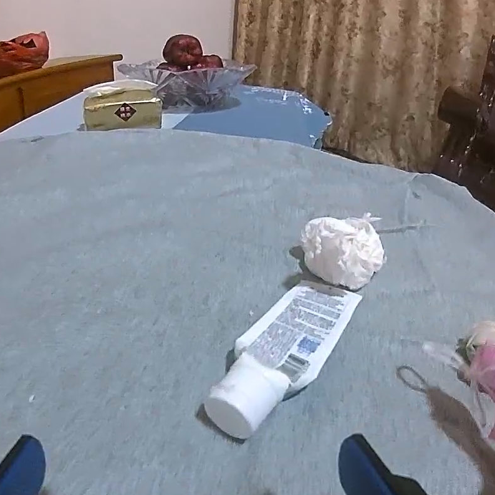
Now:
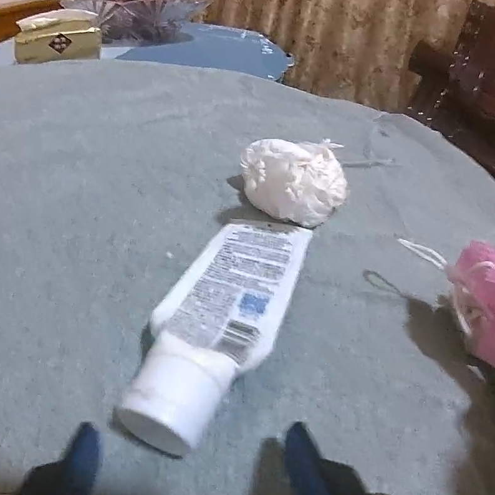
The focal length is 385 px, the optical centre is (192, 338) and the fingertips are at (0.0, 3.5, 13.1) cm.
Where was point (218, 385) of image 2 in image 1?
[276, 392]
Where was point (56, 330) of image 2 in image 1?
[170, 367]
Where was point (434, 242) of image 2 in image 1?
[458, 291]
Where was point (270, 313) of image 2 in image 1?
[319, 353]
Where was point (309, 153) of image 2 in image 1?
[354, 228]
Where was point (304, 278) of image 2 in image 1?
[352, 329]
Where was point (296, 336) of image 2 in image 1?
[349, 372]
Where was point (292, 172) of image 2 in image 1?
[342, 247]
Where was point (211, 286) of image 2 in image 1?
[280, 328]
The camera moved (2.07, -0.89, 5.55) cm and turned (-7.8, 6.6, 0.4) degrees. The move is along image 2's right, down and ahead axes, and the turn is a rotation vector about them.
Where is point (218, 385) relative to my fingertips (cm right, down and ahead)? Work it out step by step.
Same point in image 1: (276, 392)
Lens distortion: too large to triangulate
Depth by eye ≈ 12.6 cm
Right of the camera = (x - centre x) * depth / focal length = (218 - 192) * 12.6 / 385 = 0.9 cm
Down from the camera = (y - centre y) * depth / focal length = (385 - 338) * 12.6 / 385 = 1.5 cm
Offset = (right, down, depth) - fingertips = (0.9, 1.5, 12.6) - (0.0, 3.5, 13.1) = (0.9, -2.0, -0.5) cm
Between the fingers? no
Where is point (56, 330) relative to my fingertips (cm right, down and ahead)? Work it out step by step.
Same point in image 1: (170, 367)
Lens distortion: too large to triangulate
Depth by eye ≈ 15.1 cm
Right of the camera ≈ -5.6 cm
Down from the camera ≈ -0.3 cm
Offset = (right, down, depth) - fingertips = (-5.6, -0.3, 15.1) - (0.0, 3.5, 13.1) = (-5.6, -3.8, 2.0) cm
Between the fingers? no
